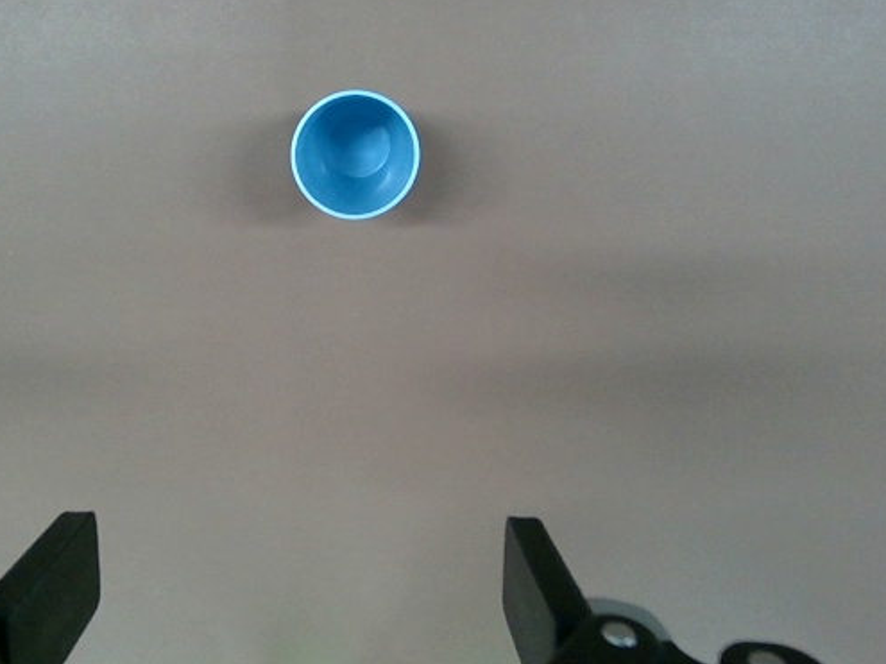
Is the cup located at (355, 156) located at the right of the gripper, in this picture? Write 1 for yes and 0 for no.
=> 1
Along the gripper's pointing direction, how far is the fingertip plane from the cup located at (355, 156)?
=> Around 37.6 centimeters
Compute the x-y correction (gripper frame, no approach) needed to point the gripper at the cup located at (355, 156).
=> Right: 1.6 centimeters and up: 11.0 centimeters
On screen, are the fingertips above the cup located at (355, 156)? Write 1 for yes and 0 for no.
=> 0
